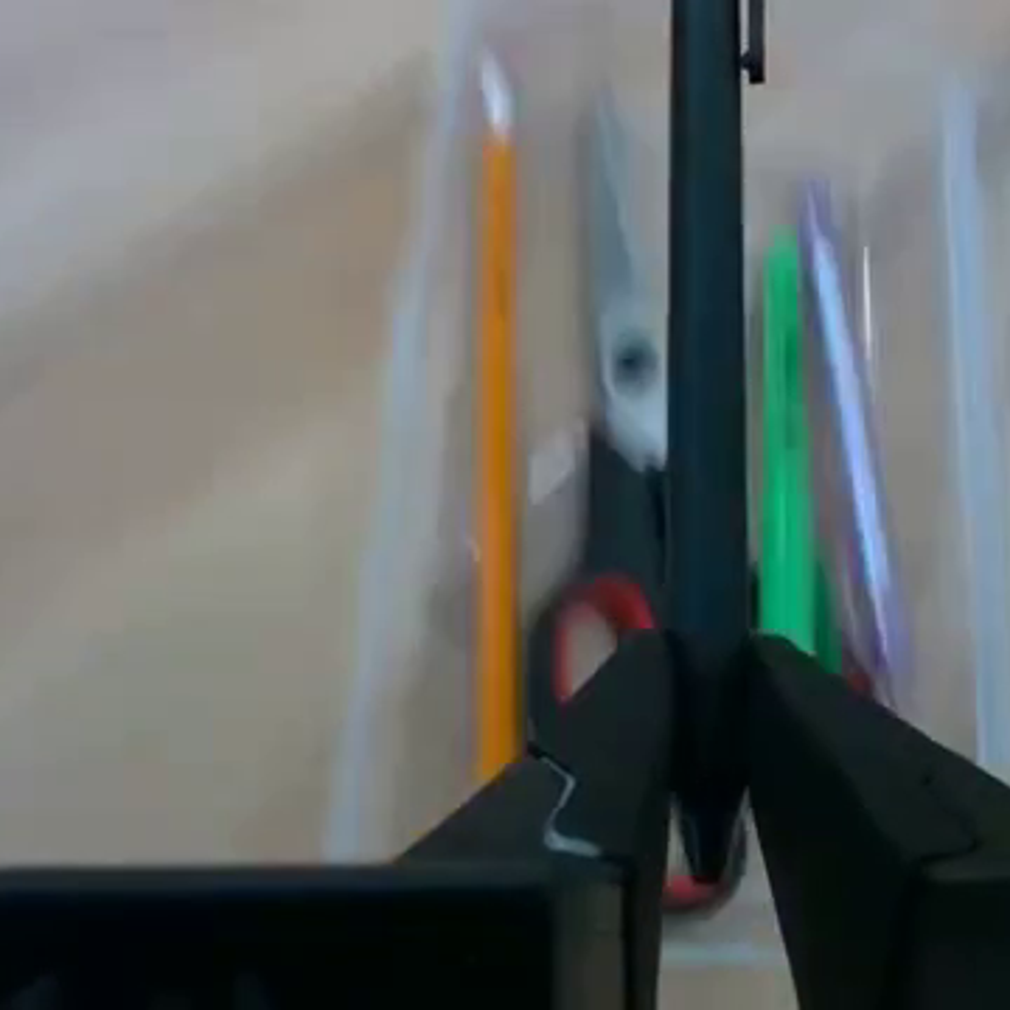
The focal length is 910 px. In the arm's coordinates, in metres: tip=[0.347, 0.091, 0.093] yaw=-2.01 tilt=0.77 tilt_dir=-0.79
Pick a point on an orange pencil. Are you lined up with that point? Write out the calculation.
Orange pencil: at (495, 677)
Going straight down, the gripper lands at: (709, 673)
Error right in the picture ≈ -0.013 m
Error up in the picture ≈ 0.013 m
Picture right, in the arm's axes = (cos(yaw), sin(yaw)) = (cos(-2.01), sin(-2.01)) = (-0.425, -0.905)
Picture up, in the arm's axes = (-sin(yaw), cos(yaw)) = (0.905, -0.425)
Move = error right × picture right + error up × picture up = -0.013 × (-0.425, -0.905) + 0.013 × (0.905, -0.425) = (0.017, 0.006) m
Goal = tip + move = (0.347, 0.091) + (0.017, 0.006) = (0.364, 0.097) m
Length of the move = √(0.017² + 0.006²) = 0.018 m
Lined up (within 0.02 m)? 0.018 < 0.02, so yes
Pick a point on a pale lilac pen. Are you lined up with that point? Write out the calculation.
Pale lilac pen: at (871, 593)
Going straight down, the gripper lands at: (709, 673)
Error right in the picture ≈ 0.075 m
Error up in the picture ≈ 0.038 m
Picture right, in the arm's axes = (cos(yaw), sin(yaw)) = (cos(-2.01), sin(-2.01)) = (-0.425, -0.905)
Picture up, in the arm's axes = (-sin(yaw), cos(yaw)) = (0.905, -0.425)
Move = error right × picture right + error up × picture up = 0.075 × (-0.425, -0.905) + 0.038 × (0.905, -0.425) = (0.003, -0.084) m
Goal = tip + move = (0.347, 0.091) + (0.003, -0.084) = (0.350, 0.007) m
Length of the move = √(0.003² + (-0.084)²) = 0.084 m
Lined up (within 0.02 m)? 0.084 ≥ 0.02, so no
